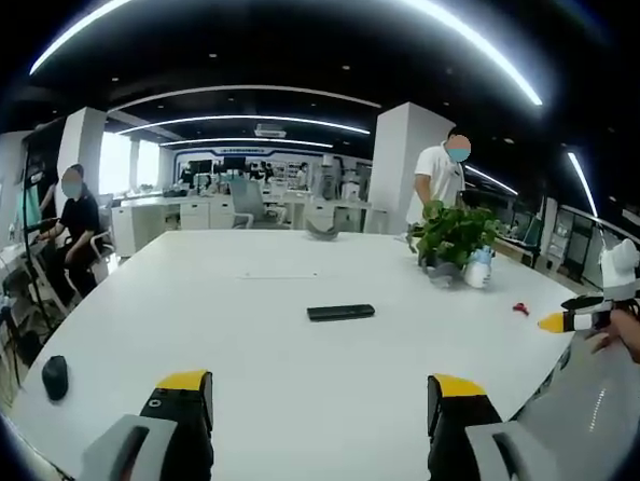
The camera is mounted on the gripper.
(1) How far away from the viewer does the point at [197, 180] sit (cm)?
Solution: 424
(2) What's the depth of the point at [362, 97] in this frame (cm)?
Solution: 270
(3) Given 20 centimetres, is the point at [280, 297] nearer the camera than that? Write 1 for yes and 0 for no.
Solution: 0
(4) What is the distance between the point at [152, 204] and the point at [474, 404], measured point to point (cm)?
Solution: 306
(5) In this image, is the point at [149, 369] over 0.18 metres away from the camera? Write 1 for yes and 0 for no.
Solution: 1
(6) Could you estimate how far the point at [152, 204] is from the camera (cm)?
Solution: 221
